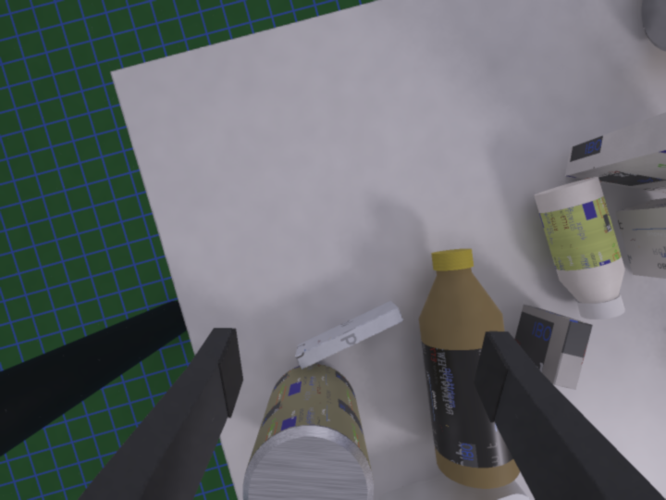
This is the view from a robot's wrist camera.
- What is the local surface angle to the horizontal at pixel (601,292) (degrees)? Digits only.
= 32
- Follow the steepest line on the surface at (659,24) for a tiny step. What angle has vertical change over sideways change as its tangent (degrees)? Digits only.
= 90
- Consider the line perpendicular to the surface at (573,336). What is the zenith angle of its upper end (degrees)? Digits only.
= 0
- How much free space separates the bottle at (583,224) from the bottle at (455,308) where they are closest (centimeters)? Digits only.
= 6.2
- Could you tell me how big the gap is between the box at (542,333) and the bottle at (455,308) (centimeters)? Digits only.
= 1.9
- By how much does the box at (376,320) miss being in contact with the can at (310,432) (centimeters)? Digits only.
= 0.5
